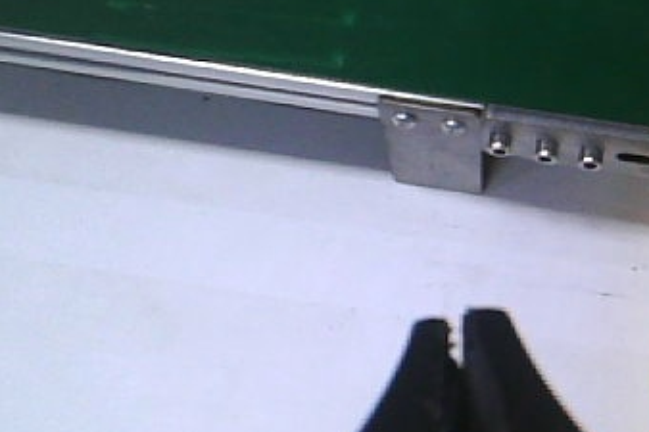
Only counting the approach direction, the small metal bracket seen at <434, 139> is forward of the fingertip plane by 19 cm.
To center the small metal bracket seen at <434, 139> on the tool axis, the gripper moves 1 cm left and 4 cm down.
